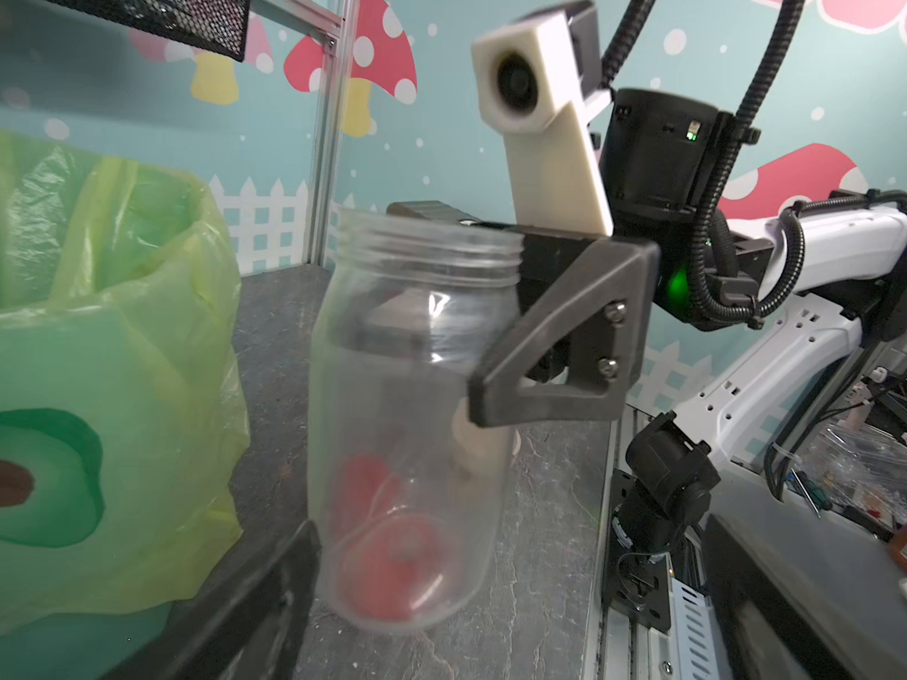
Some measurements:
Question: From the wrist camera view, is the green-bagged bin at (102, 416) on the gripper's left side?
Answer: yes

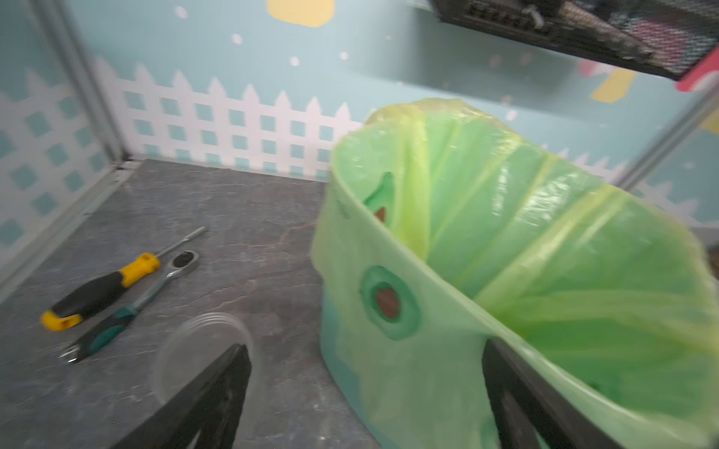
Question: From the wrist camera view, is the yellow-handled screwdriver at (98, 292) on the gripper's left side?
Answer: yes

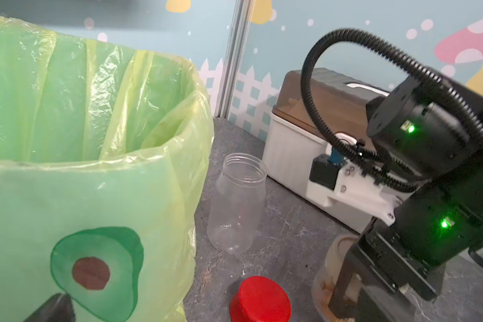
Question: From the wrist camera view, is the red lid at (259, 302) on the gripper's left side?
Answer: no

